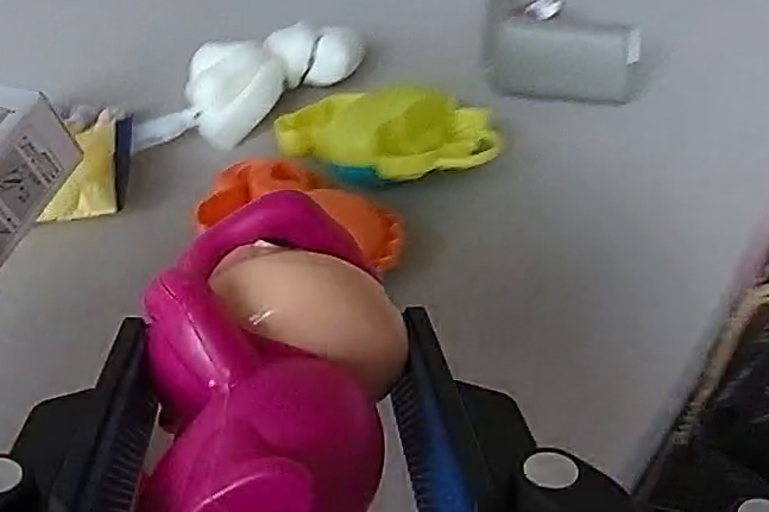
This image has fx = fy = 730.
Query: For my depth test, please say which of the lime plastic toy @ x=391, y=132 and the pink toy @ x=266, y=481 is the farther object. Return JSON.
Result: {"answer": "lime plastic toy"}
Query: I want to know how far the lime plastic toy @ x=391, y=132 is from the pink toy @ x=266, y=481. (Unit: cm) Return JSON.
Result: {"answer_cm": 16.0}
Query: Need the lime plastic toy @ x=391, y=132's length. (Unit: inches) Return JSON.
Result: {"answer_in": 2.9}
